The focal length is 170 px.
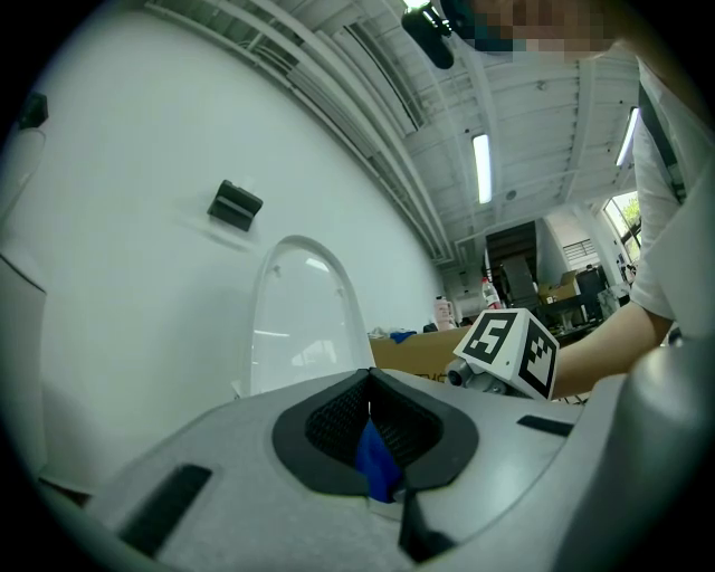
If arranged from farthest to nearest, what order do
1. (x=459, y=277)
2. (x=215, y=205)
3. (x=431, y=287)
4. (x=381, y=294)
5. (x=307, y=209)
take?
(x=459, y=277)
(x=431, y=287)
(x=381, y=294)
(x=307, y=209)
(x=215, y=205)

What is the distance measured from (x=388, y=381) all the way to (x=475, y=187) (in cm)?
328.1

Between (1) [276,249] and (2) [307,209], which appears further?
(2) [307,209]

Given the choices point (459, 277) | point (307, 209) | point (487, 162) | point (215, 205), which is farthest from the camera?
point (459, 277)

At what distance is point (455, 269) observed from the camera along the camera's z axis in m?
4.335

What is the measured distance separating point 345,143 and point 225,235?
1.608m

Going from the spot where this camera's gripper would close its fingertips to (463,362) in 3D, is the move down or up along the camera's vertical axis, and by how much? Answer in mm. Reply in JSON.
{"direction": "down", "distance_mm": 22}

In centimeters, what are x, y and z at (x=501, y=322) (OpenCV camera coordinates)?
(12.6, 3.3, 12.7)

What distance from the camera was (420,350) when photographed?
74.2 centimetres

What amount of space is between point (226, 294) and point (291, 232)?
1.356 feet

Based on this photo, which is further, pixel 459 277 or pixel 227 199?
pixel 459 277

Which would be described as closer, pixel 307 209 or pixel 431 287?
pixel 307 209

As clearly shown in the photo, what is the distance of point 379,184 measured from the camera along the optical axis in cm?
208.6

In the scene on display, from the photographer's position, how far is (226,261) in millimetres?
476

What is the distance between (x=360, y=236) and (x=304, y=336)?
101.7 centimetres

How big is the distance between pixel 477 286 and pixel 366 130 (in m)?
4.242

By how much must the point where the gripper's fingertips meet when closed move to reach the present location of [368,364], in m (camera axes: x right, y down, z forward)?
(0.010, 0.210, 0.423)

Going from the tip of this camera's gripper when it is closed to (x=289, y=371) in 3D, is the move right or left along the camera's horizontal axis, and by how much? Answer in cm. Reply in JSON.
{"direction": "left", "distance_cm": 18.2}

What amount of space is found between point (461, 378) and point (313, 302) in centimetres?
45.9

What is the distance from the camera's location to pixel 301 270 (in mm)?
531

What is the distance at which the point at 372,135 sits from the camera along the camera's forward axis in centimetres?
137.3

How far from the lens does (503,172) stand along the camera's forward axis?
6.079 ft

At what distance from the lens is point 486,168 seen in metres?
1.619

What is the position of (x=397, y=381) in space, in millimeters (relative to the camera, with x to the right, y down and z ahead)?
(20, 55, 89)

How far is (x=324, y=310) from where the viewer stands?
54.4 centimetres

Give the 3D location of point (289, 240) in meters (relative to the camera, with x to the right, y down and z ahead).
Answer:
(-0.238, -0.149, 0.517)

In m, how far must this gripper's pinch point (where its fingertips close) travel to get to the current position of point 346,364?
0.450
